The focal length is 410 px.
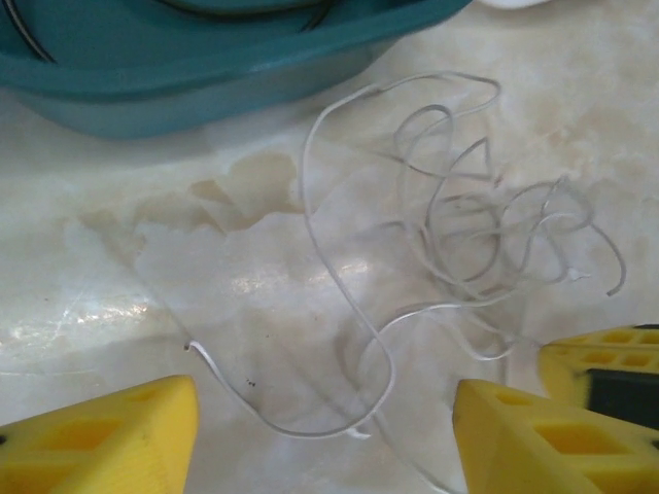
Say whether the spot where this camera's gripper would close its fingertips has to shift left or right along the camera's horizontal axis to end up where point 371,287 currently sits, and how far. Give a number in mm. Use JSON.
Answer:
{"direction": "right", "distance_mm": 19}

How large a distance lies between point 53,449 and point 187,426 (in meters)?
0.029

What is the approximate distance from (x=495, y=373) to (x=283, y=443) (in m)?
0.097

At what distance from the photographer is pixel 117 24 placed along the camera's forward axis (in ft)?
0.450

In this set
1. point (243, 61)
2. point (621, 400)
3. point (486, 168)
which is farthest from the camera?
point (486, 168)

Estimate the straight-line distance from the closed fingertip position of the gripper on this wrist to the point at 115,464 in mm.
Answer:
46

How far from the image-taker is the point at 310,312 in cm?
15.4

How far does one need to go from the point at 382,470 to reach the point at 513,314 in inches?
3.51

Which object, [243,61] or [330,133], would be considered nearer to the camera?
[243,61]

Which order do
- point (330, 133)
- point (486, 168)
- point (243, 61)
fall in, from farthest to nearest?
point (486, 168), point (330, 133), point (243, 61)

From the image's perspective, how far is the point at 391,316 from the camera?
164mm

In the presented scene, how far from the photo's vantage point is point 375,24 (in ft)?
0.321

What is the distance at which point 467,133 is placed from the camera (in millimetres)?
183

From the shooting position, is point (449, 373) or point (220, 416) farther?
point (449, 373)

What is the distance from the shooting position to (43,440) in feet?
0.215

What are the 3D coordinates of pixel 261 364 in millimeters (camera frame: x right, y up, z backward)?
(-22, -41, -147)

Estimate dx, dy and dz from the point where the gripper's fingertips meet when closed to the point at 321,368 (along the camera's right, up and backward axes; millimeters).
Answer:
(-1, -11, -60)

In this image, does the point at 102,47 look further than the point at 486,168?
No

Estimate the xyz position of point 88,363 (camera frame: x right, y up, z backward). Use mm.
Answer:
(-76, -37, -129)

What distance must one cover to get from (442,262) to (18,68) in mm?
152

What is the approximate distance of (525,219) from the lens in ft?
0.623

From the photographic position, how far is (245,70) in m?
0.088

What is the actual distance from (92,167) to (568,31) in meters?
0.235

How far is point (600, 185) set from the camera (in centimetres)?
20.7

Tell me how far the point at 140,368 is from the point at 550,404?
119 millimetres

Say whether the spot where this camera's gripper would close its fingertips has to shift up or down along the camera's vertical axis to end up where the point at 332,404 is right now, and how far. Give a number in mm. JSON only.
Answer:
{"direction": "down", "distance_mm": 24}

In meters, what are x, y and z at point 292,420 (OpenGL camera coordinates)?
(-0.011, -0.063, -0.149)
